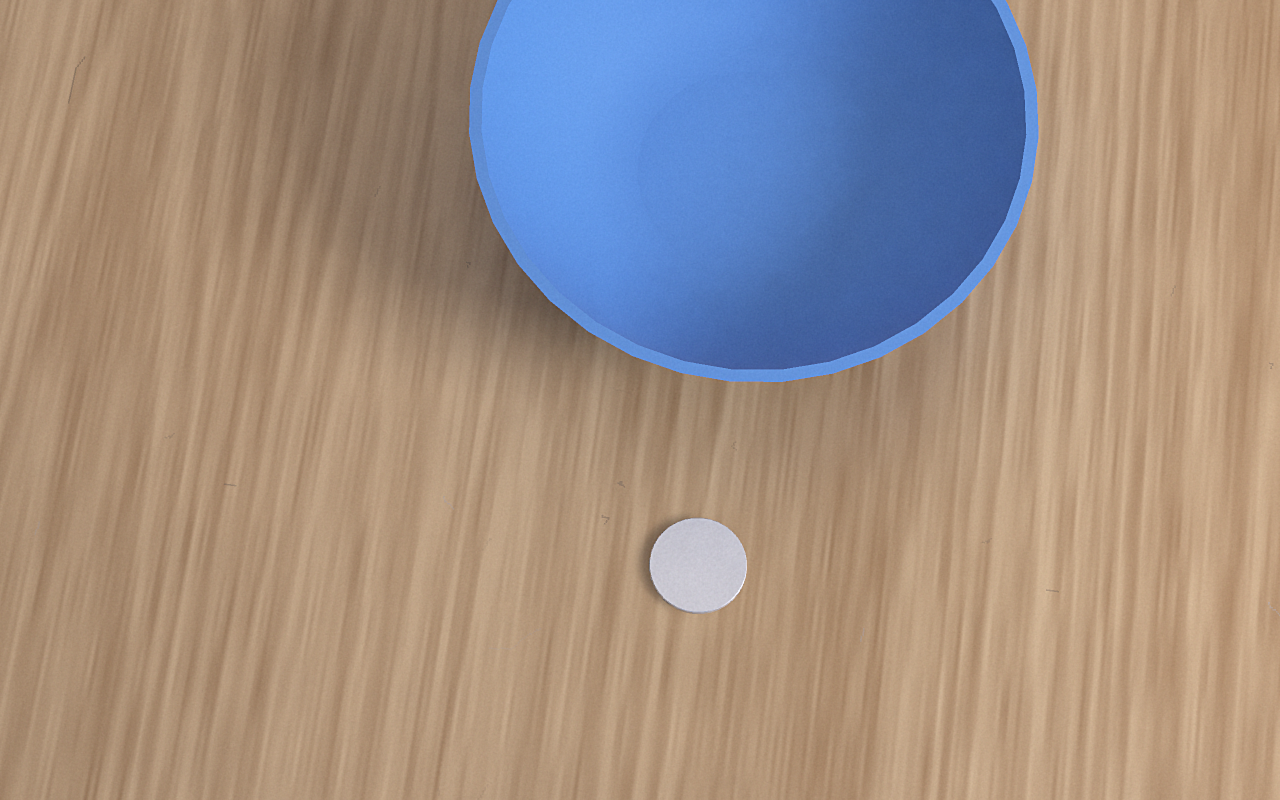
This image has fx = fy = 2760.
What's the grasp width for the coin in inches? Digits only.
0.9
